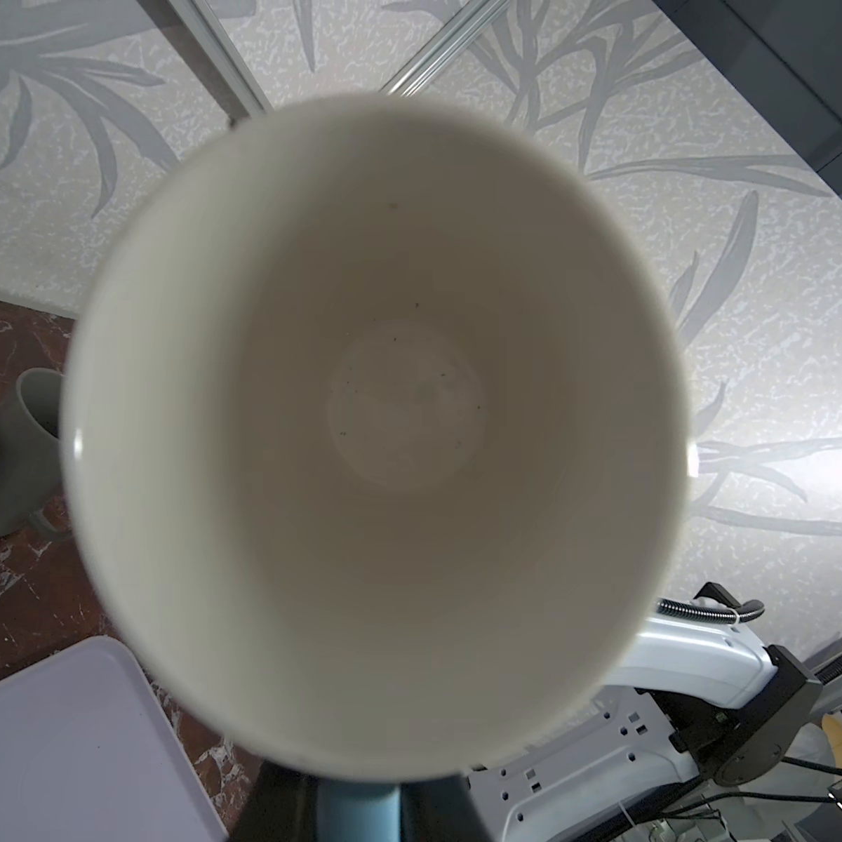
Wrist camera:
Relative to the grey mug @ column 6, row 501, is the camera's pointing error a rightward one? yes
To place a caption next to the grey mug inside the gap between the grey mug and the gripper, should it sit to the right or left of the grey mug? right
